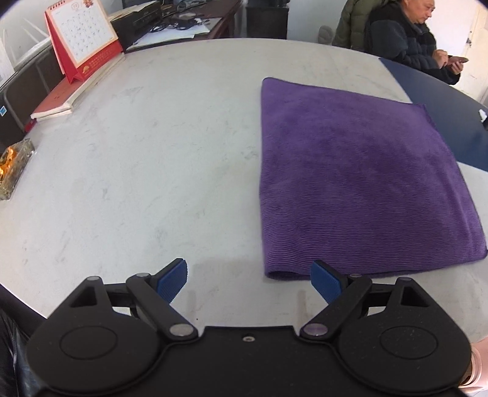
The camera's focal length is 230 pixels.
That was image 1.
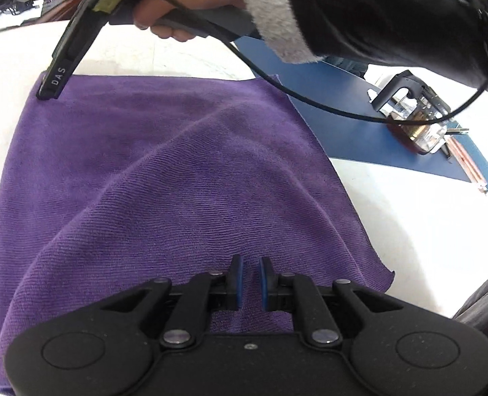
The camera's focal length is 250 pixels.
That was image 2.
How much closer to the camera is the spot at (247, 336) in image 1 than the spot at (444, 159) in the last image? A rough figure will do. 60 cm
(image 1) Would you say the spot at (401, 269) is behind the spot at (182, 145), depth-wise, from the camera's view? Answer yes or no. No
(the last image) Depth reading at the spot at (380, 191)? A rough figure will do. 36 cm
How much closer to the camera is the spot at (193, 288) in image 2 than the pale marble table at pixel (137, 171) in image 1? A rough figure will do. 18 cm
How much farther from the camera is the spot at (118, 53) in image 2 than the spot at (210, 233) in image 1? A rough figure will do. 13 cm
